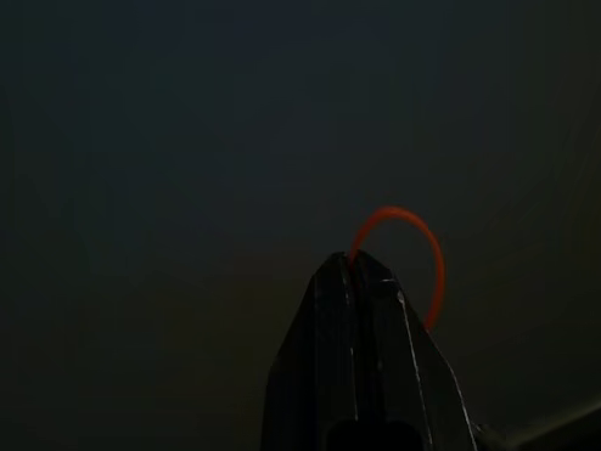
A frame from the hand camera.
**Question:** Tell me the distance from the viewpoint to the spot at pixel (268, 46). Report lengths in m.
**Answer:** 0.288 m

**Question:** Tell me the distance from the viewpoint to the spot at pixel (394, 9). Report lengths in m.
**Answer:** 0.301 m

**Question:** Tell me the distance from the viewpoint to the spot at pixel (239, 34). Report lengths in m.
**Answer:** 0.279 m

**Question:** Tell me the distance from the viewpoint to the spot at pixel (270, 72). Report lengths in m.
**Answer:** 0.296 m

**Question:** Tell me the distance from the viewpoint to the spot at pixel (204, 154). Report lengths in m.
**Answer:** 0.313 m

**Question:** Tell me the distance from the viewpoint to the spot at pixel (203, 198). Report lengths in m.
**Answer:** 0.330 m

